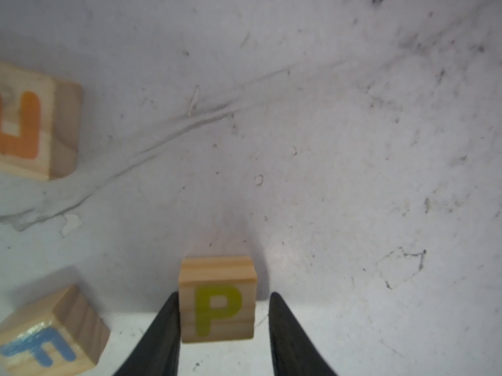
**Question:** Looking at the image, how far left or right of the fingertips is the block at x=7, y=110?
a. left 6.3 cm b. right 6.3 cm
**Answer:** a.

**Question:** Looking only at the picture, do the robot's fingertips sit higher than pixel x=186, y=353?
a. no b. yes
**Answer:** b.

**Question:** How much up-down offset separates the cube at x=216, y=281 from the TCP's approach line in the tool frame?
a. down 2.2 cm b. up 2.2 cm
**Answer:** b.

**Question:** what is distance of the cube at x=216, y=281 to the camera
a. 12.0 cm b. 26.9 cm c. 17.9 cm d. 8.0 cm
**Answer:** d.

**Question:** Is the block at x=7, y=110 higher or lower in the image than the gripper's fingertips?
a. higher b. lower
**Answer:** a.

